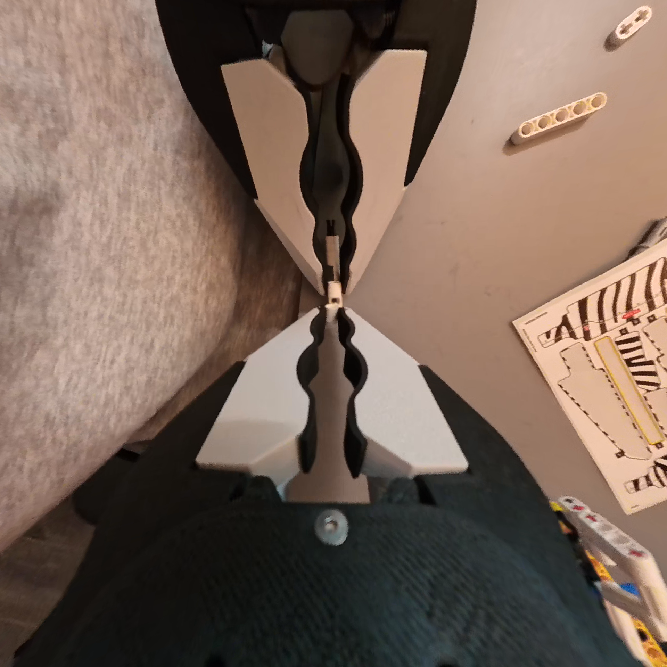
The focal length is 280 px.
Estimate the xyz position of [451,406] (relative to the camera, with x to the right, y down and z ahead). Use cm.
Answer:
(3.3, 2.0, 7.9)

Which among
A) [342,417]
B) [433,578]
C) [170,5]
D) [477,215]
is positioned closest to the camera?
[433,578]

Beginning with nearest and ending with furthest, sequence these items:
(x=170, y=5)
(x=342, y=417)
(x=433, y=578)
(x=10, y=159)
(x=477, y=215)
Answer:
(x=433, y=578), (x=170, y=5), (x=10, y=159), (x=477, y=215), (x=342, y=417)

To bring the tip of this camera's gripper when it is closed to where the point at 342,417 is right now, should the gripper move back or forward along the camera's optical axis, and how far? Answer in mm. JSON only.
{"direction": "forward", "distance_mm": 34}

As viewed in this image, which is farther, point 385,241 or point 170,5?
point 385,241

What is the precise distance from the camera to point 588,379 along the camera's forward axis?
163 millimetres

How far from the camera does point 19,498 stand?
118 millimetres

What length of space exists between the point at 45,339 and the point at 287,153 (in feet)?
0.398

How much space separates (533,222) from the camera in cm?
15.4

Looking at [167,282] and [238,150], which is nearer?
[238,150]

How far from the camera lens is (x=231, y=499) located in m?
0.058

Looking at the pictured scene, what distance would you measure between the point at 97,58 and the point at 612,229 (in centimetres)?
24.8

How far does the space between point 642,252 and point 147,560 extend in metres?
0.230

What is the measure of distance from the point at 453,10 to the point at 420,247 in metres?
0.094

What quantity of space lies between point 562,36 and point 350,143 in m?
0.135

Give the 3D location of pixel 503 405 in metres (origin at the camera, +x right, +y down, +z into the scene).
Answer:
(0.105, 0.045, 0.173)

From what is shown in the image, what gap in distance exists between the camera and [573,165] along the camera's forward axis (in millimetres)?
147

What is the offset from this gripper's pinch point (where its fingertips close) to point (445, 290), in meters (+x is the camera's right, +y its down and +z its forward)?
(0.067, -0.011, 0.013)

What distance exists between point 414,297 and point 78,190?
165 mm

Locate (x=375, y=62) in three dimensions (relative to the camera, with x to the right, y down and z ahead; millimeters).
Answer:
(13, -86, 89)

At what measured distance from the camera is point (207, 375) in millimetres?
195

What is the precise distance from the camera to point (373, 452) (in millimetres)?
69

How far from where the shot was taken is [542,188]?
0.151m

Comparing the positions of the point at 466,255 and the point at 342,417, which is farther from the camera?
the point at 342,417

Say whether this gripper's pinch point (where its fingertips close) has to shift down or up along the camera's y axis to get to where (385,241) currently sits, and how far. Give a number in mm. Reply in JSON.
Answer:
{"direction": "up", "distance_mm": 40}

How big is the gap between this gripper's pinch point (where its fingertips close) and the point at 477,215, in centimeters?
9.6

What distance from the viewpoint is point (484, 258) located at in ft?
0.525
